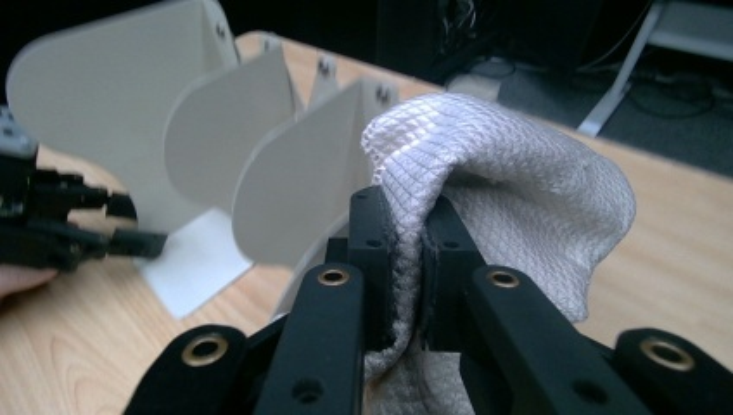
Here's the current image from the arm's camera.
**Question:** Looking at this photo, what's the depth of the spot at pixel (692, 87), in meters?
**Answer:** Approx. 1.543 m

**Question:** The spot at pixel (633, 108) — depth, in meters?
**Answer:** Approx. 1.476 m

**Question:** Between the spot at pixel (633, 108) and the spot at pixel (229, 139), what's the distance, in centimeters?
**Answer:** Approx. 172.8 cm

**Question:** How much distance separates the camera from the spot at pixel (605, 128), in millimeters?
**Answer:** Approx. 1394 mm

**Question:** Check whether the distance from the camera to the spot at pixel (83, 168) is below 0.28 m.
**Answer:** No

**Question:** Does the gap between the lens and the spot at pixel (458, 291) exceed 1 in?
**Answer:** Yes

